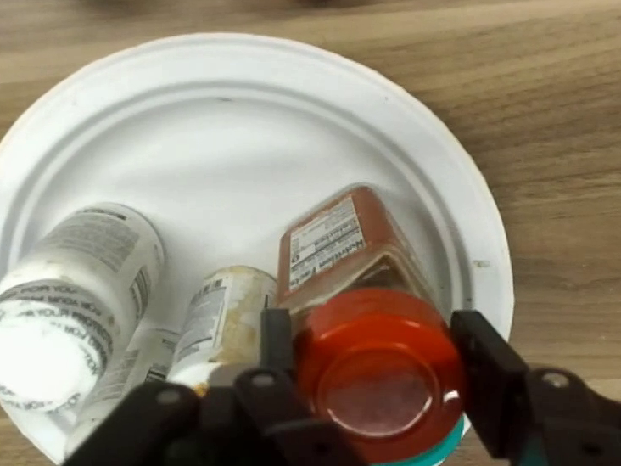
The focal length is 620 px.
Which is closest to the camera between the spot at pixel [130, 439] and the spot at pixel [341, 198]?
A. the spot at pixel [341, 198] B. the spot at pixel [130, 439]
B
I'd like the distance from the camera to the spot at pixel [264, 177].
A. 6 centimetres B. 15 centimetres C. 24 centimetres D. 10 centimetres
C
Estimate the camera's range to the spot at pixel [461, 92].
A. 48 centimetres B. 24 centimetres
B
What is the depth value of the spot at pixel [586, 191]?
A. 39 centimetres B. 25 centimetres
B
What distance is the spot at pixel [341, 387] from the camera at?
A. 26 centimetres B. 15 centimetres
B
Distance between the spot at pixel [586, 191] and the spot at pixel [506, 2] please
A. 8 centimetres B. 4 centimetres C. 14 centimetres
A
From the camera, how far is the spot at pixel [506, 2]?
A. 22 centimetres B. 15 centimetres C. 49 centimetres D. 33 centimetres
A
